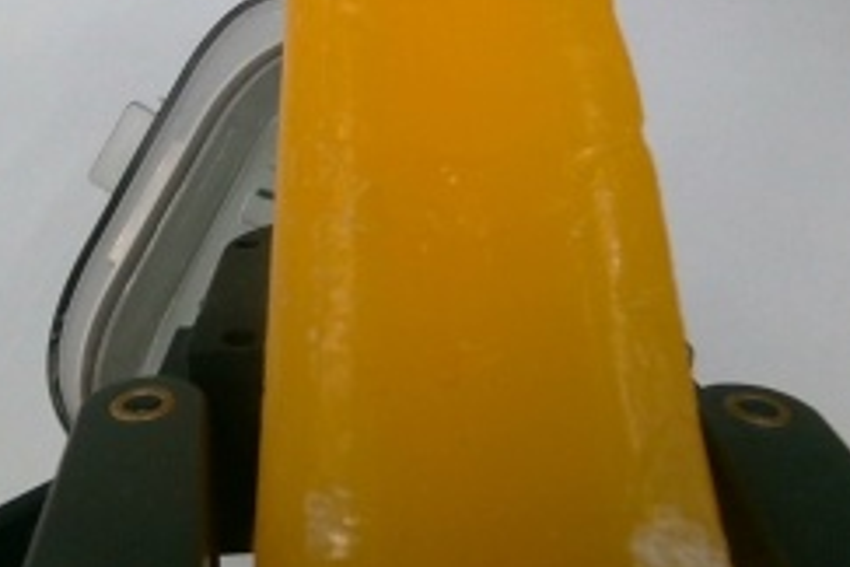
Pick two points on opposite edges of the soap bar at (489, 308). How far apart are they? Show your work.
Actual span: about 3.9 cm
Opposite edges: (271, 308), (676, 308)
Span in pixels = 676 - 271 = 405 px
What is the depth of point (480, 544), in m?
0.065
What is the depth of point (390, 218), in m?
0.077
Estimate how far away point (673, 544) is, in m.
0.065
